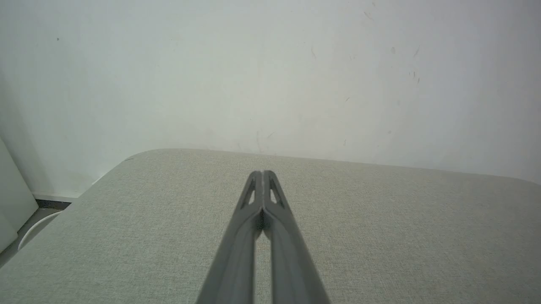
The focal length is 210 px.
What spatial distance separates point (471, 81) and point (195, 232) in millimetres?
768

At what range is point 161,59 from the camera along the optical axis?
52.1cm

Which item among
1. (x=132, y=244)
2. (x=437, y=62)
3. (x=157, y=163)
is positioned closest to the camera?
(x=132, y=244)

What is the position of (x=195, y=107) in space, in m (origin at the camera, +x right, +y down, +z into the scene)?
(-0.209, -0.153, 0.583)

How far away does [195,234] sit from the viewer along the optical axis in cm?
25.3

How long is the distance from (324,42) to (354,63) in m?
0.10

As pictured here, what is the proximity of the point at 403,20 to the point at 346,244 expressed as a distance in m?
0.54

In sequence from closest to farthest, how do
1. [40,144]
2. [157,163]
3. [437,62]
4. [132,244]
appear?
[132,244], [157,163], [437,62], [40,144]

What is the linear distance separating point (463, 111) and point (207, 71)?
73.5cm

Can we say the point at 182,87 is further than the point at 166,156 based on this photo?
Yes

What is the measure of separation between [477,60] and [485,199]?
0.39 meters

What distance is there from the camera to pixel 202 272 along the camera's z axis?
211 mm

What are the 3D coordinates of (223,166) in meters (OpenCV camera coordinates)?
(-0.092, 0.010, 0.411)

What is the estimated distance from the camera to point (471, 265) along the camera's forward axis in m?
0.24

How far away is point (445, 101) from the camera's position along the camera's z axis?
0.57m

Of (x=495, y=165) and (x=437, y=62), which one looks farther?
(x=495, y=165)

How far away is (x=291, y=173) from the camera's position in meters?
0.40

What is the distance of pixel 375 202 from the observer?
0.33 m

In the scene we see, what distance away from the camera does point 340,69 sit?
0.53m

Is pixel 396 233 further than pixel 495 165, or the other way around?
pixel 495 165

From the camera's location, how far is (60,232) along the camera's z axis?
0.25 metres

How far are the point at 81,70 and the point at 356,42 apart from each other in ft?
2.36

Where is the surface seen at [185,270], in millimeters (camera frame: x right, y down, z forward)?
(-88, 114, 212)
